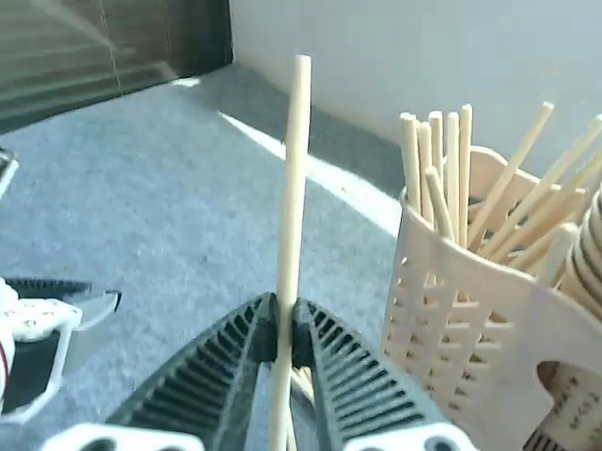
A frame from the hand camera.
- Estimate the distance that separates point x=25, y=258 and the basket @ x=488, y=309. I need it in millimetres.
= 381
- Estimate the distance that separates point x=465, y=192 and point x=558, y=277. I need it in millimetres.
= 86
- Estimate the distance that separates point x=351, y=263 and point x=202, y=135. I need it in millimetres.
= 287
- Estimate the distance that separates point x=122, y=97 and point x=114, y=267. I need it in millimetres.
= 358
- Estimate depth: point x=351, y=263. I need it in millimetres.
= 387
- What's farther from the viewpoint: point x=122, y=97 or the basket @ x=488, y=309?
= point x=122, y=97
